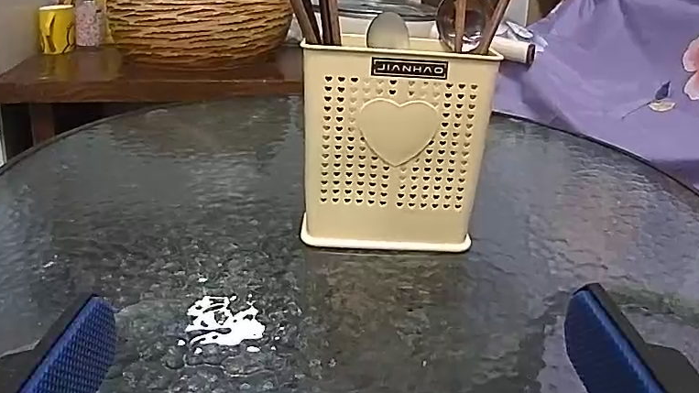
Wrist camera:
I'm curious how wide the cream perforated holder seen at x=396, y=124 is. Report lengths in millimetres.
About 131 mm.

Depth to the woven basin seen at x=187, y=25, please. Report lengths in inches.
About 37.7 in.

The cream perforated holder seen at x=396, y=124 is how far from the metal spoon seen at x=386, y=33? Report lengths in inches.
About 2.6 in.

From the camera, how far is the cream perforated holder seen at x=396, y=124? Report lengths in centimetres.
About 40.1 cm.

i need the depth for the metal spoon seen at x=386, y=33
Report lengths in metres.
About 0.393 m.

